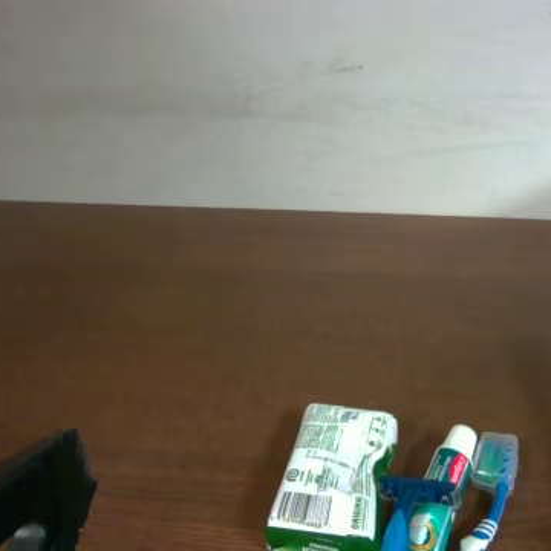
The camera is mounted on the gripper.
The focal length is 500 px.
How far off is the toothbrush at (496,452) from the fingertips in each gripper direction?
0.096 m right / 0.146 m down / 0.143 m forward
